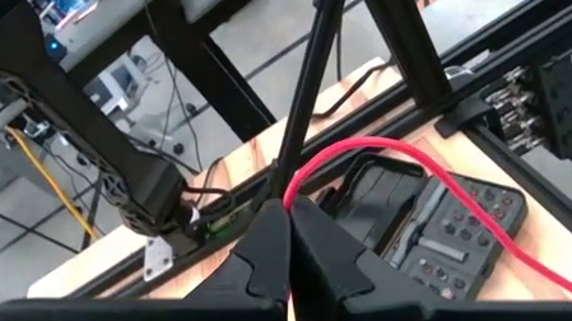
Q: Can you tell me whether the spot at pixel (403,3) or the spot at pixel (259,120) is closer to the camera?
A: spot at pixel (403,3)
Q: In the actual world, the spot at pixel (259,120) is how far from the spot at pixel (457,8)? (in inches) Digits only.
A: 52.7
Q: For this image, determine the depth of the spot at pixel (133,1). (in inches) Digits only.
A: 30.7
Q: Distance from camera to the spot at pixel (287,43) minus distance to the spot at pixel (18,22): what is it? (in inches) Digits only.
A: 89.5
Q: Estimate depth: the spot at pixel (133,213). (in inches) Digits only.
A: 19.2
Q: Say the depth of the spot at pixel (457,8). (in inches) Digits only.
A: 73.4
